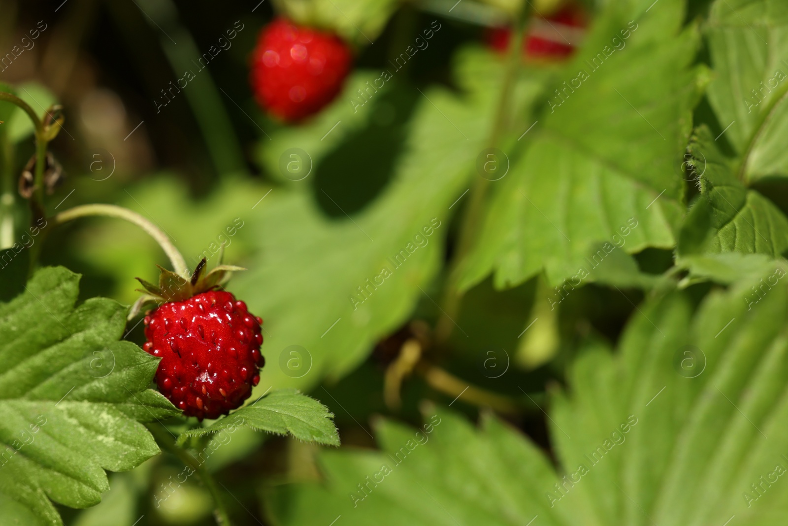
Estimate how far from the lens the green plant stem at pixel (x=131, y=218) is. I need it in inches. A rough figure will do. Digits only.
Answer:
4
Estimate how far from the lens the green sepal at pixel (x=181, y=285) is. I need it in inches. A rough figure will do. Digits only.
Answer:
4
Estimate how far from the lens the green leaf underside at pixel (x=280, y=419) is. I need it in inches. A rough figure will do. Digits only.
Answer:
3
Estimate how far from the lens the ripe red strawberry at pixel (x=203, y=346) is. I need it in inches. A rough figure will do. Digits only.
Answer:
4
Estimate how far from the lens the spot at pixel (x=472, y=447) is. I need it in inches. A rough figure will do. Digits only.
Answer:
5
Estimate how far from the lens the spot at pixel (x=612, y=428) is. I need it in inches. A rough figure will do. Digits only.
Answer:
5
